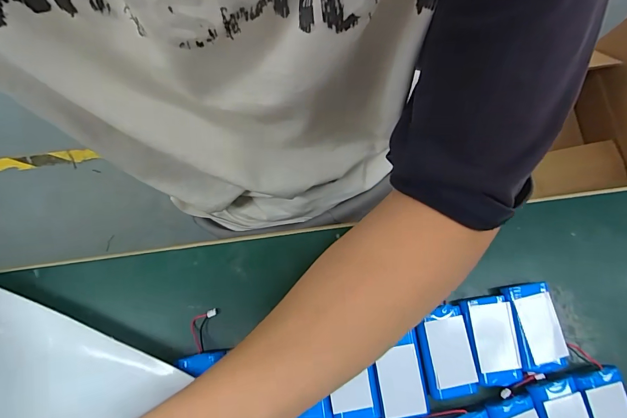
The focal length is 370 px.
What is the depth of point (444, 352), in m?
0.28
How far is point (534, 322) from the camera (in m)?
0.28
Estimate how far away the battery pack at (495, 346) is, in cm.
28.7
